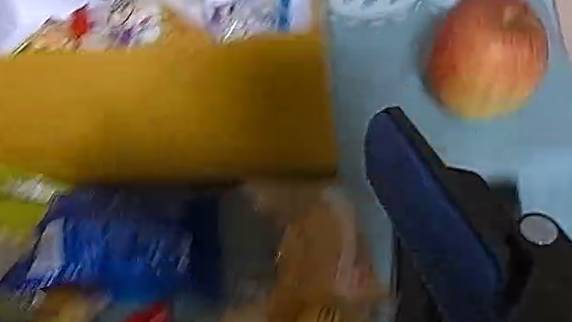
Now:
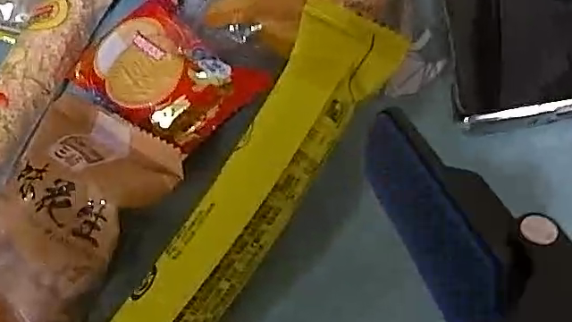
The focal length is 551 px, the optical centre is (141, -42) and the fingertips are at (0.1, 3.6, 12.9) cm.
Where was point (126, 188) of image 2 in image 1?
out of view
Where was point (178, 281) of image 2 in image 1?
out of view
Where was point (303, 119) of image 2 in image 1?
out of view
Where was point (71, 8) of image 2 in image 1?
[76, 315]
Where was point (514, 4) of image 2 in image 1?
out of view
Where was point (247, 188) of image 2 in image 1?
out of view
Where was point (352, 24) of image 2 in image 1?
out of view
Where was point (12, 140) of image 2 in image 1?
out of view
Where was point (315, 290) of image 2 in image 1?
out of view
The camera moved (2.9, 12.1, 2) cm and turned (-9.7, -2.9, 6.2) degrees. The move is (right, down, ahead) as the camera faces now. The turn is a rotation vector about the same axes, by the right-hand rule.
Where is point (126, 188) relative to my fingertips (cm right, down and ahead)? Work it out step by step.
Match in image 1: out of view, so can't triangulate
Estimated depth ≈ 15.8 cm
Right of the camera ≈ -0.5 cm
Down from the camera ≈ 7.0 cm
Offset = (right, down, depth) - fingertips = (-0.5, 7.0, 15.8) - (0.1, 3.6, 12.9) = (-0.6, 3.4, 2.9) cm
Between the fingers? no
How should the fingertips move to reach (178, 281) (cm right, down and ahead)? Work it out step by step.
Match in image 1: out of view, so can't triangulate
Estimated depth ≈ 13.0 cm
Right of the camera ≈ 1.0 cm
Down from the camera ≈ 8.7 cm
Offset = (right, down, depth) - fingertips = (1.0, 8.7, 13.0) - (0.1, 3.6, 12.9) = (0.9, 5.1, 0.1) cm
Between the fingers? no
